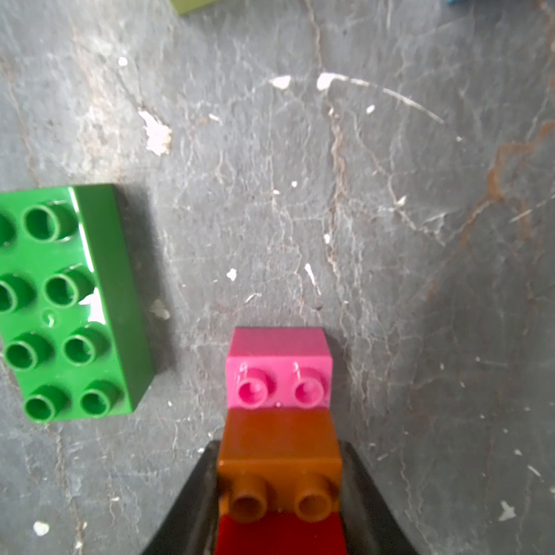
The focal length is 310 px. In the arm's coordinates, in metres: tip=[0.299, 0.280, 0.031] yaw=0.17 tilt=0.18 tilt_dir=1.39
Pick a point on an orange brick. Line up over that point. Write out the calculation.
Orange brick: pixel (279, 446)
Spot straight below the gripper: (286, 456)
Error right in the picture ≈ -0.003 m
Error up in the picture ≈ 0.012 m
Picture right, in the arm's axes = (cos(yaw), sin(yaw)) = (cos(0.17), sin(0.17)) = (0.986, 0.169)
Picture up, in the arm's axes = (-sin(yaw), cos(yaw)) = (-0.169, 0.986)
Move = error right * picture right + error up * picture up = -0.003 * (0.986, 0.169) + 0.012 * (-0.169, 0.986) = (-0.005, 0.011) m
Target = tip + move = (0.299, 0.280) + (-0.005, 0.011) = (0.294, 0.291) m
Length of the move = sqrt((-0.005)^2 + 0.011^2) = 0.012 m
Lined up already (within 0.02 m)? 0.012 < 0.02, so yes
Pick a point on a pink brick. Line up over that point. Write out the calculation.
Pink brick: pixel (279, 367)
Spot straight below the gripper: (286, 456)
Error right in the picture ≈ -0.002 m
Error up in the picture ≈ 0.026 m
Picture right, in the arm's axes = (cos(yaw), sin(yaw)) = (cos(0.17), sin(0.17)) = (0.986, 0.169)
Picture up, in the arm's axes = (-sin(yaw), cos(yaw)) = (-0.169, 0.986)
Move = error right * picture right + error up * picture up = -0.002 * (0.986, 0.169) + 0.026 * (-0.169, 0.986) = (-0.006, 0.025) m
Target = tip + move = (0.299, 0.280) + (-0.006, 0.025) = (0.293, 0.305) m
Length of the move = sqrt((-0.006)^2 + 0.025^2) = 0.026 m
Lined up already (within 0.02 m)? 0.026 >= 0.02, so no
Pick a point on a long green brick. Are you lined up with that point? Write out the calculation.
Long green brick: pixel (54, 302)
Spot straight below the gripper: (286, 456)
Error right in the picture ≈ -0.060 m
Error up in the picture ≈ 0.047 m
Picture right, in the arm's axes = (cos(yaw), sin(yaw)) = (cos(0.17), sin(0.17)) = (0.986, 0.169)
Picture up, in the arm's axes = (-sin(yaw), cos(yaw)) = (-0.169, 0.986)
Move = error right * picture right + error up * picture up = -0.060 * (0.986, 0.169) + 0.047 * (-0.169, 0.986) = (-0.067, 0.036) m
Target = tip + move = (0.299, 0.280) + (-0.067, 0.036) = (0.232, 0.316) m
Length of the move = sqrt((-0.067)^2 + 0.036^2) = 0.076 m
Lined up (within 0.02 m)? 0.076 >= 0.02, so no
